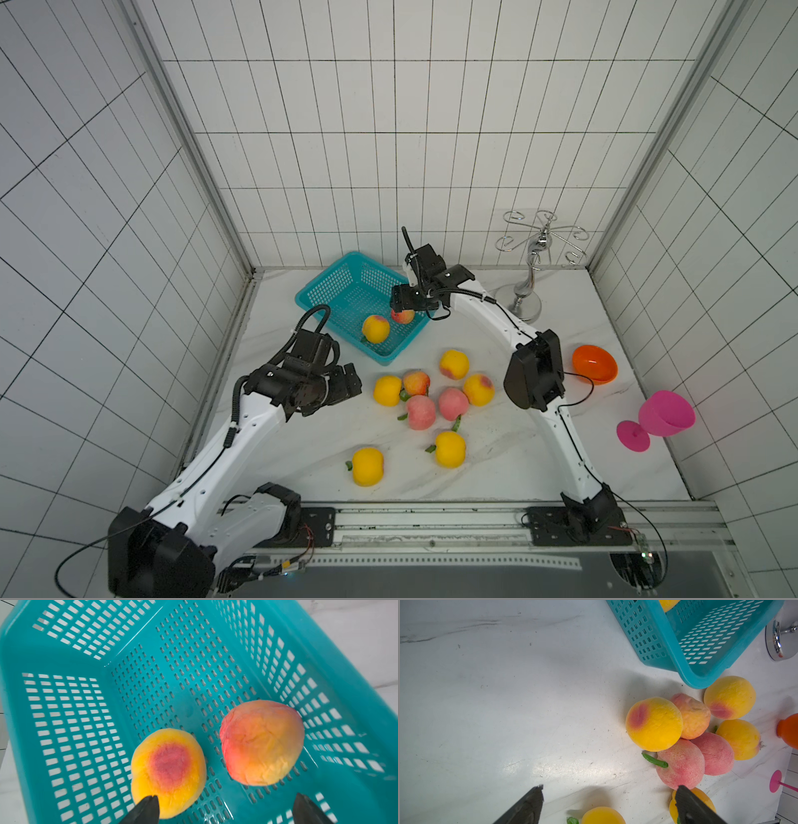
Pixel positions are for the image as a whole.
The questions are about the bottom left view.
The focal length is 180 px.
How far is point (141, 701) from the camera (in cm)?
25.7
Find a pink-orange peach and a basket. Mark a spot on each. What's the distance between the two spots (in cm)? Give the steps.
Pink-orange peach: pixel (261, 741), depth: about 12.9 cm
Basket: pixel (58, 715), depth: about 21.1 cm
Difference in the image plane: about 22.3 cm
Depth difference = 21.1 - 12.9 = 8.2 cm
Distance = sqrt(difference in the image plane^2 + depth difference^2) = sqrt(22.3^2 + 8.2^2) = 23.8 cm
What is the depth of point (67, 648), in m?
0.24
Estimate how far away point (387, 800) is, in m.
0.10
